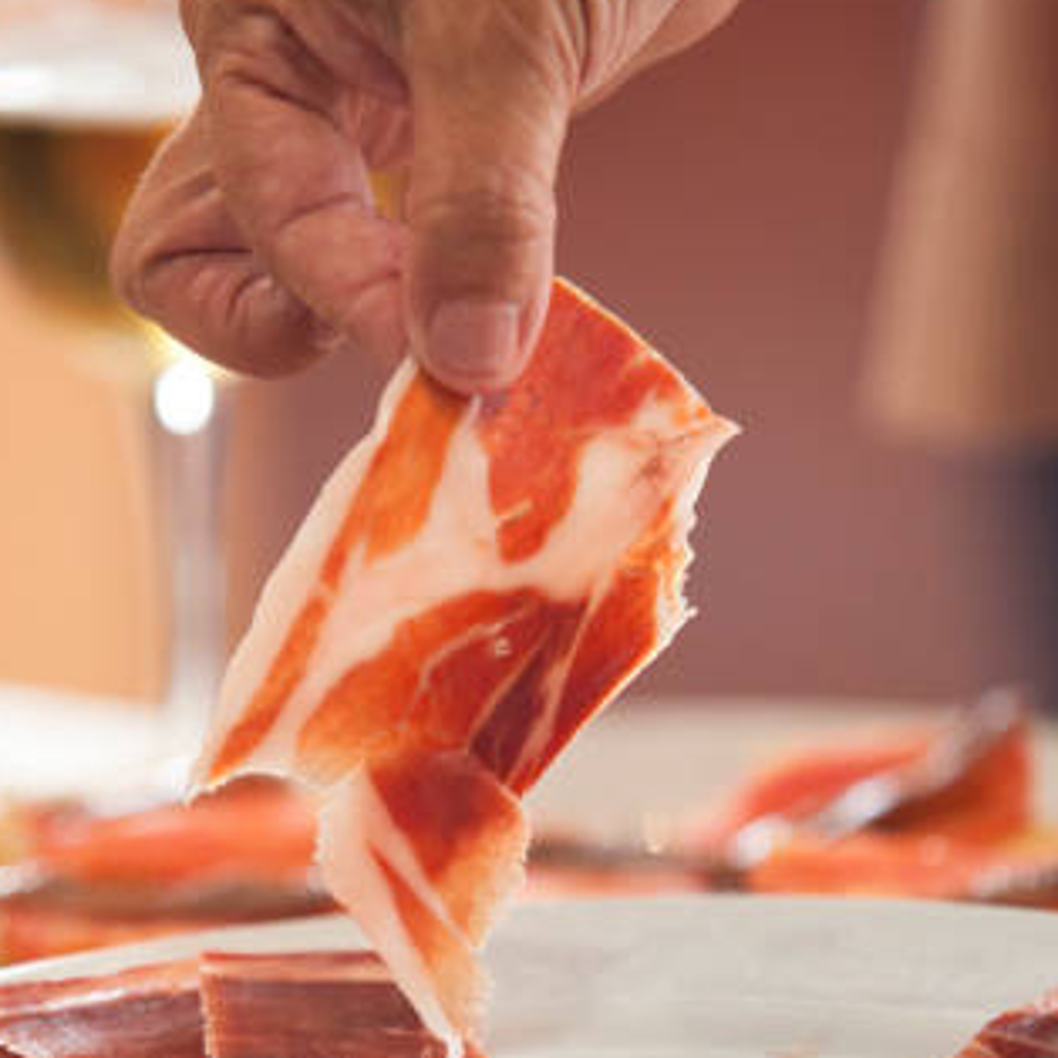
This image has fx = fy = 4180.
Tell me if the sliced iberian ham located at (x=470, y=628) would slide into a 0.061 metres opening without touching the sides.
Yes
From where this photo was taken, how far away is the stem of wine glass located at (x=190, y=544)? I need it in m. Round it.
0.82
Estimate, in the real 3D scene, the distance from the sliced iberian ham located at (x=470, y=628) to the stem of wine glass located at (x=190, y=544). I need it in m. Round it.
0.30
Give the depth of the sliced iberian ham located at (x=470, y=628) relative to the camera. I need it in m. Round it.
0.53
